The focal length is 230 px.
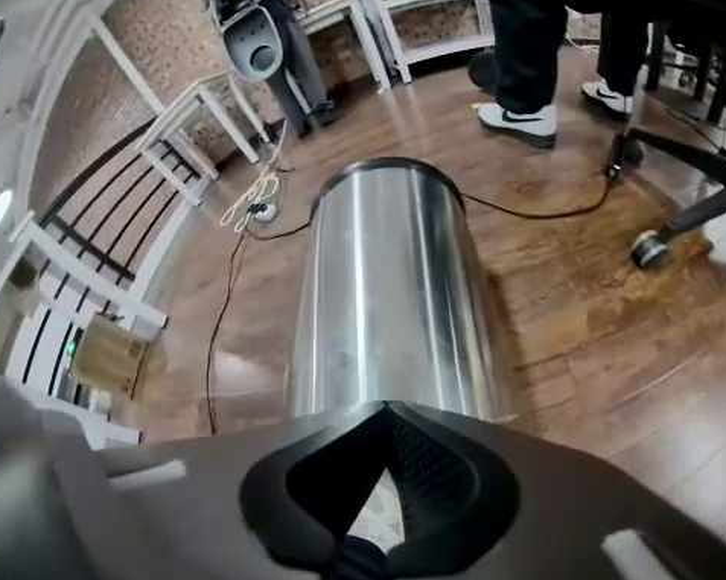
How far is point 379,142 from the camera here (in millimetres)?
805

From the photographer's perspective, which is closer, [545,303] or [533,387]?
[533,387]

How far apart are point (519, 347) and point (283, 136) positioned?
6.698 feet

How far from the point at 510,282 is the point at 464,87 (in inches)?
45.60

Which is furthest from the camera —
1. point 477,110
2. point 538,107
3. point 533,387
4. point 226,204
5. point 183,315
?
point 226,204

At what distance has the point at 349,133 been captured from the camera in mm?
1005

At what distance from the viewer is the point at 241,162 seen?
1.83 meters

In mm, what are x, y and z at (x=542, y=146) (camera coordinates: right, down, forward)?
(470, -395, 453)

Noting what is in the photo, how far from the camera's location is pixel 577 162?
0.38 meters

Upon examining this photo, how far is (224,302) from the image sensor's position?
0.69 m

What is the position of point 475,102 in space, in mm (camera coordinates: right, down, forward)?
(436, -776, 725)

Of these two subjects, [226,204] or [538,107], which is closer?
[538,107]

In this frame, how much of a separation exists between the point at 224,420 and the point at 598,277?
79.9 cm

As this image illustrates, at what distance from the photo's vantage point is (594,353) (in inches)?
8.75

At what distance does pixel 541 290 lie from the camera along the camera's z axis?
303 millimetres

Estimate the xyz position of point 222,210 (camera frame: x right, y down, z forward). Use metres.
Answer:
(-0.815, -0.455, 1.221)

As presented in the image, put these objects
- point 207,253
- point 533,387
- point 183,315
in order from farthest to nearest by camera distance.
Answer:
point 207,253, point 183,315, point 533,387

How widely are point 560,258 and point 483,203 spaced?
20.6 centimetres

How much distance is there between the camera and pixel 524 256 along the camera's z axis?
1.124 feet

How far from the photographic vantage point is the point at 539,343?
0.27m

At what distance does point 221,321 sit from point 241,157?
2.04m

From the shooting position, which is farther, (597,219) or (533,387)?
(597,219)

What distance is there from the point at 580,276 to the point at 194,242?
1.65 meters
